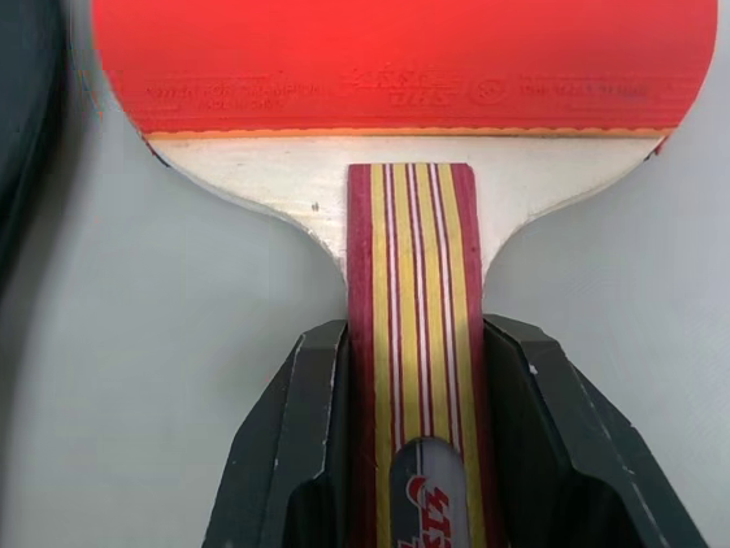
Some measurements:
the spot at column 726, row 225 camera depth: 5 in.
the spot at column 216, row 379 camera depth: 4 in.
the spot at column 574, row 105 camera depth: 4 in.
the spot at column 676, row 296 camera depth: 4 in.
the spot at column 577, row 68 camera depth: 4 in.
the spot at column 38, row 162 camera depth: 5 in.
